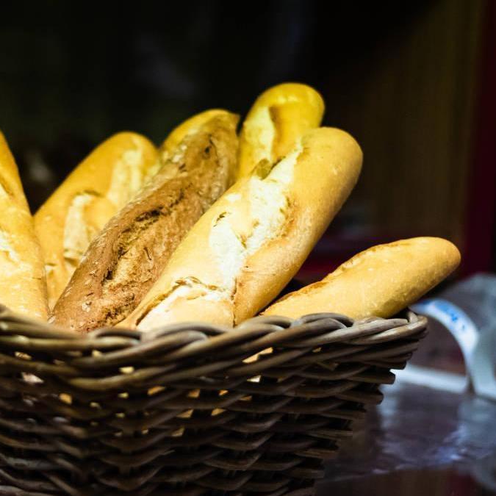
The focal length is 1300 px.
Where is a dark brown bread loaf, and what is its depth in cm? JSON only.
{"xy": [151, 223], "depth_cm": 82.1}
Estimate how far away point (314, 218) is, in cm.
80.5
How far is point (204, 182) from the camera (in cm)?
87.2
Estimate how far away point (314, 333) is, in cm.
64.3
